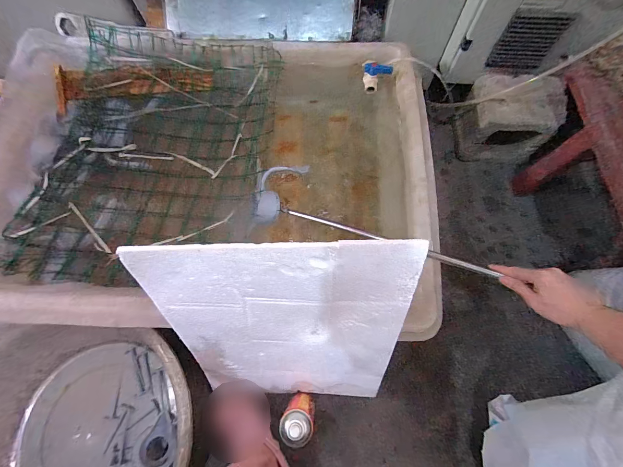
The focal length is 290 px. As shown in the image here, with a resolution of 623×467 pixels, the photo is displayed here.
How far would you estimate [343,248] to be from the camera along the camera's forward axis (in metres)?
0.379

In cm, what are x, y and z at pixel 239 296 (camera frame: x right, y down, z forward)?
(-11.2, 9.9, 45.5)

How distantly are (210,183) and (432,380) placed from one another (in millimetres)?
769

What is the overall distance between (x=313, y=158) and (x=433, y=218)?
0.396 m

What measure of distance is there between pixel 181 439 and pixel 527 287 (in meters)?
0.682

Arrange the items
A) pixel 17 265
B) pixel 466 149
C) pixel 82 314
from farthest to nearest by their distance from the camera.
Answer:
pixel 466 149, pixel 17 265, pixel 82 314

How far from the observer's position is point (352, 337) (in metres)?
0.541

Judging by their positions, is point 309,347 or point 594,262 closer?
point 309,347

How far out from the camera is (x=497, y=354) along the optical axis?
28.77 inches

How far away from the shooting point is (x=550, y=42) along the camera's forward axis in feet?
2.552

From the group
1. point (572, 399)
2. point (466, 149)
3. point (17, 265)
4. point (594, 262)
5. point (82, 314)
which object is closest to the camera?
point (572, 399)

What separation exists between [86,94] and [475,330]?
1231mm

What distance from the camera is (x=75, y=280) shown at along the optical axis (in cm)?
62.5

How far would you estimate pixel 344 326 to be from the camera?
1.688 ft

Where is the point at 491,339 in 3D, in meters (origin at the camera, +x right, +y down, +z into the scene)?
(0.459, 0.270, 0.742)

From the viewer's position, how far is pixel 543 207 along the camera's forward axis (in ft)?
2.764

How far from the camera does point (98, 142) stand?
769 mm

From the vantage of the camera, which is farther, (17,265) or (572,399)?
(17,265)

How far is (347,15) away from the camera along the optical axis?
0.810 meters

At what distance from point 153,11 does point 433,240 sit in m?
1.026

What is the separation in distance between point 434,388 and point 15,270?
102.5 cm

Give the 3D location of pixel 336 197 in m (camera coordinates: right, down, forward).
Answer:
(0.072, -0.106, 0.848)

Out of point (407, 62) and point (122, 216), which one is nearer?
point (122, 216)
